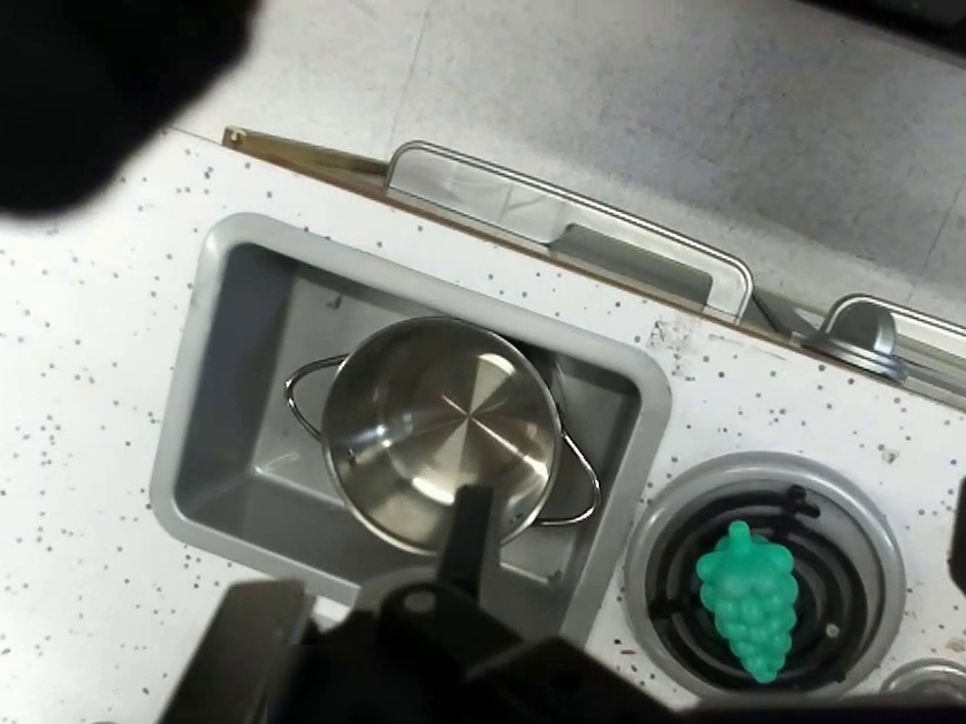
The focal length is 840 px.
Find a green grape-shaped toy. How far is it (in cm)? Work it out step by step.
Location: (751, 600)
Opposite edges: (716, 543), (791, 644)
Size in pixels = √((791 − 716)² + (644 − 543)²) = 126 px
Actual size ≈ 6.1 cm
Depth = focal length × actual size / size in pixels = 840 × 6.1 / 126 = 40.7 cm
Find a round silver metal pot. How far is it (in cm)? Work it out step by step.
Location: (428, 427)
Opposite edges: (327, 398), (554, 475)
Size in pixels = √((554 − 327)² + (475 − 398)²) = 240 px
Actual size ≈ 13.1 cm
Depth = focal length × actual size / size in pixels = 840 × 13.1 / 240 = 45.9 cm
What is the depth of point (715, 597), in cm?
40.8
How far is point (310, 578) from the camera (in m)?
0.477
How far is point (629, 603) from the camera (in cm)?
44.5
